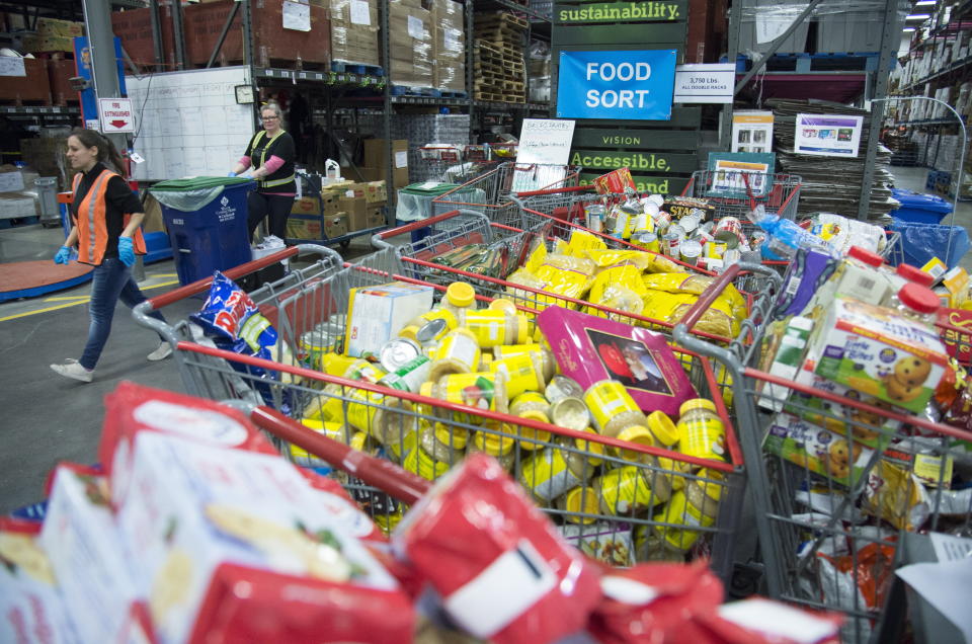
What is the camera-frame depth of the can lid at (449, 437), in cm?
191.3
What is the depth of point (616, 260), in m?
3.729
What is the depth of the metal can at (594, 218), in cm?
461.7
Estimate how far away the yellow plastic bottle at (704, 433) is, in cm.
197.4
